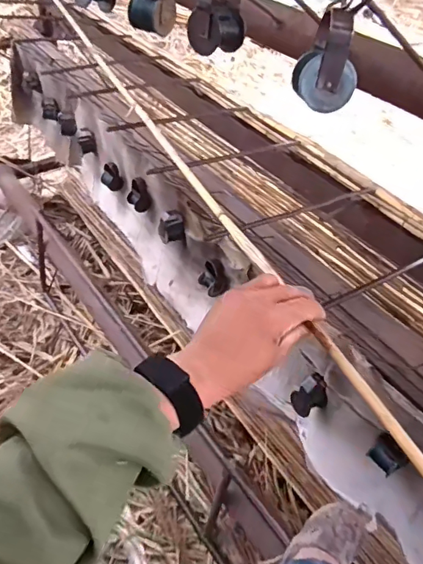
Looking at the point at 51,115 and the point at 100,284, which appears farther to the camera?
the point at 100,284

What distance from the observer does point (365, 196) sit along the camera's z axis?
705 mm

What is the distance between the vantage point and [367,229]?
2.395ft

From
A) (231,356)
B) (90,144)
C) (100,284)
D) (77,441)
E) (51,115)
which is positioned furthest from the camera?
(100,284)

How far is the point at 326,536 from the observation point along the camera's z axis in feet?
2.570

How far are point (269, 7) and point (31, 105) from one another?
4.193ft

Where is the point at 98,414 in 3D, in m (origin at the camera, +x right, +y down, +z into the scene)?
(-0.073, 0.085, 0.315)

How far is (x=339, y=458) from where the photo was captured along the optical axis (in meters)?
0.840

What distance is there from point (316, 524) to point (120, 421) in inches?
24.68

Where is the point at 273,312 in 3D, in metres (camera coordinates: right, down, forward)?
(0.049, 0.023, 0.364)

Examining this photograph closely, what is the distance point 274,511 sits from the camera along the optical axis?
46.23 inches

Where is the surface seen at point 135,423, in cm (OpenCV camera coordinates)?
(-5.0, 9.2, 31.8)

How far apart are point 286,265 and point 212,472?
657 mm

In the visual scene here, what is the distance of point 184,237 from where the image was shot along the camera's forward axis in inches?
41.90

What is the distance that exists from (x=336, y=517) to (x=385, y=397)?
0.302m

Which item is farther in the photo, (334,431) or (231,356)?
(334,431)

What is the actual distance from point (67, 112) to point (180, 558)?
51.33 inches

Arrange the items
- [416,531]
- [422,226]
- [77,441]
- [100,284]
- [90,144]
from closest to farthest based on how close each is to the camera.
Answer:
[77,441] → [422,226] → [416,531] → [90,144] → [100,284]

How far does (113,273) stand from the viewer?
181.4 centimetres

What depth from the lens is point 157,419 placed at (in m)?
0.323

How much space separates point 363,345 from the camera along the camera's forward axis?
67.2 cm

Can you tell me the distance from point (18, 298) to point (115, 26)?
0.937 meters
